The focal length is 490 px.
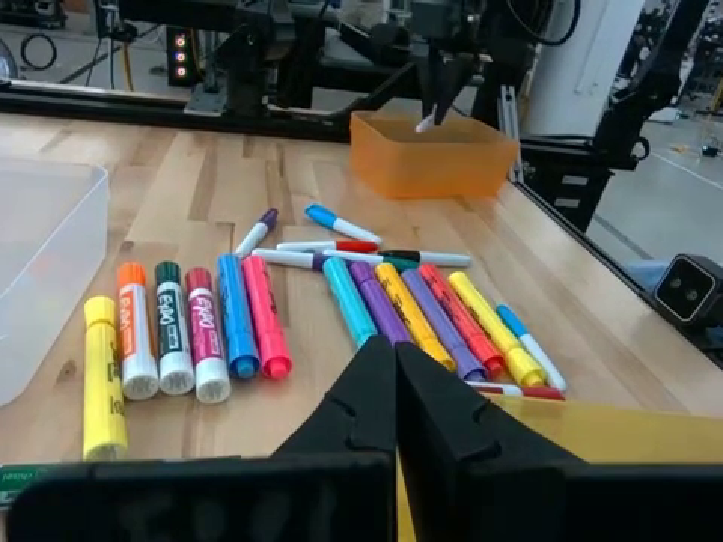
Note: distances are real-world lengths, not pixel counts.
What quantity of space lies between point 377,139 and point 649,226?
272.8cm

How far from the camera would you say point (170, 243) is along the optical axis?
422 millimetres

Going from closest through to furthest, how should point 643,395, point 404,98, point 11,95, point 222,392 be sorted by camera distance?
point 222,392 → point 643,395 → point 11,95 → point 404,98

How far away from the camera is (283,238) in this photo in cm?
45.7

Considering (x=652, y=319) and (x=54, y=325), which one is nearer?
(x=54, y=325)

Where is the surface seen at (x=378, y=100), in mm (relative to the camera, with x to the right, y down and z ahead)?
(28, -282, 805)

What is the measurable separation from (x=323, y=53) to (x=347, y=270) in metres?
0.819

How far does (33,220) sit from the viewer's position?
0.385 metres

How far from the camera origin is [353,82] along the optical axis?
1058 millimetres

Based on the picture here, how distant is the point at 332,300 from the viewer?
1.238ft

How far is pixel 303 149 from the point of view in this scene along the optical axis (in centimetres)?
68.6

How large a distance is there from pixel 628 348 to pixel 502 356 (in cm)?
13.0

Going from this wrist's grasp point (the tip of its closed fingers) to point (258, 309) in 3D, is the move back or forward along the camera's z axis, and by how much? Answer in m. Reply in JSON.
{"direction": "forward", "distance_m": 0.213}

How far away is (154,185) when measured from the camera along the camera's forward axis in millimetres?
519

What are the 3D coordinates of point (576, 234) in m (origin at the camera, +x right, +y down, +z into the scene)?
(0.246, -0.042, 0.562)

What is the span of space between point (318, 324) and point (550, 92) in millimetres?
3719

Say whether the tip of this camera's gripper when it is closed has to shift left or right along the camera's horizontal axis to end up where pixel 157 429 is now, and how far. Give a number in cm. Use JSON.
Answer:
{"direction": "left", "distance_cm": 11.6}

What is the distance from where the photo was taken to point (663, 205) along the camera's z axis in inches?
121.94

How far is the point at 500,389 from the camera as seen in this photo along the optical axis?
0.931 ft

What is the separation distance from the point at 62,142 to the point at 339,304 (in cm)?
45.5

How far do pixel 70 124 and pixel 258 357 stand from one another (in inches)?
21.46

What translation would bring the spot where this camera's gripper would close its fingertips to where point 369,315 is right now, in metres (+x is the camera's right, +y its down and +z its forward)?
(-0.003, 0.012, 0.243)

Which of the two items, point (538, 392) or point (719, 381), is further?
point (719, 381)

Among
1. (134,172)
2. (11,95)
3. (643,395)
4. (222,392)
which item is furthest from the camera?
(11,95)

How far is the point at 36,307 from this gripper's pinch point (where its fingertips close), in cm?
23.9

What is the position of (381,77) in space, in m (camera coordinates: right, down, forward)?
(0.043, -0.416, 1.050)

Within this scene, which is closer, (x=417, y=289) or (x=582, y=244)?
(x=417, y=289)
